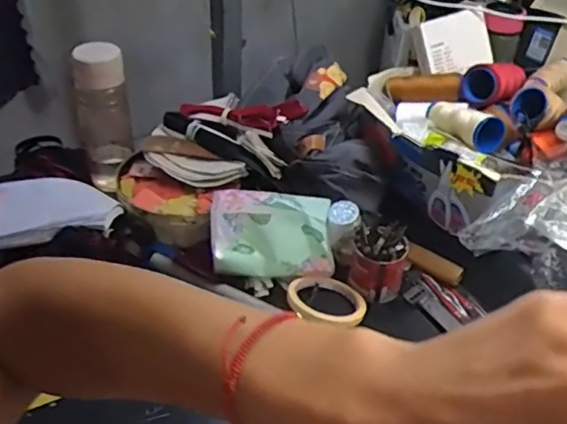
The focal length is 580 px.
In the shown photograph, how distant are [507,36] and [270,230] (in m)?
0.450

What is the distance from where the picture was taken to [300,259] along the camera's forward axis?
0.707 metres

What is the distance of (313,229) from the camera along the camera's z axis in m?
0.689

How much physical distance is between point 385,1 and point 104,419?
80.44 inches

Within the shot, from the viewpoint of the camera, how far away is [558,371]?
0.143 meters

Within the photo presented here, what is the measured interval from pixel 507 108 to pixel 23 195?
2.207 ft

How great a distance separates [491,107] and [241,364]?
0.583 metres

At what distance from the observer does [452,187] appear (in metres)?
0.660

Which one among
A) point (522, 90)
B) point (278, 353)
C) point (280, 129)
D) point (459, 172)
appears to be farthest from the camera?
point (280, 129)

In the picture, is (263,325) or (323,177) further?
(323,177)

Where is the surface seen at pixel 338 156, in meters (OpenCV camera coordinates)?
(0.071, -0.072, 0.746)

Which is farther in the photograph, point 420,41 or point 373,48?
point 373,48

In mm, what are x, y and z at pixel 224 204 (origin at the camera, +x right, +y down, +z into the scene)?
(-72, -9, 706)

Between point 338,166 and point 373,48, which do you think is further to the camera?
point 373,48

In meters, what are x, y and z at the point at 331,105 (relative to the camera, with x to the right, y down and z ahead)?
(0.067, -0.149, 0.810)

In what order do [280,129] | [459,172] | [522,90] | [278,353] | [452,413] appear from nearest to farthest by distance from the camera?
[452,413]
[278,353]
[459,172]
[522,90]
[280,129]

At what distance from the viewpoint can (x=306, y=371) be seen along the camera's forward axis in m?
0.194

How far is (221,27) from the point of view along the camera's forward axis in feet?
3.171

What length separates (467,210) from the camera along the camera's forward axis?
652 mm

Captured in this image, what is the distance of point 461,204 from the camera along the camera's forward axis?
66.3 centimetres

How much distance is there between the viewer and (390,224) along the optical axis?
2.297ft

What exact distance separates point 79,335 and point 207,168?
0.589 metres

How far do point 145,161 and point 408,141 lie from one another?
15.10 inches
